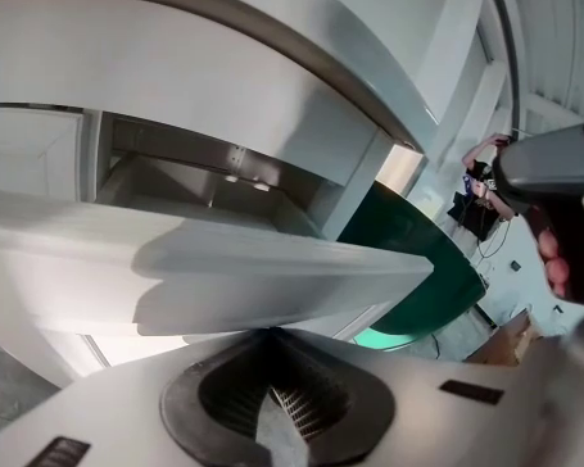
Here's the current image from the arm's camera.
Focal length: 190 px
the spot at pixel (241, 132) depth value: 16.0 centimetres
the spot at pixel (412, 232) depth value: 37.9 centimetres
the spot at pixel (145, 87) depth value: 10.0 centimetres
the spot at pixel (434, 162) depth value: 153.6 centimetres
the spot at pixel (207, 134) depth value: 14.7 centimetres
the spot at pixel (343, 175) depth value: 24.8 centimetres
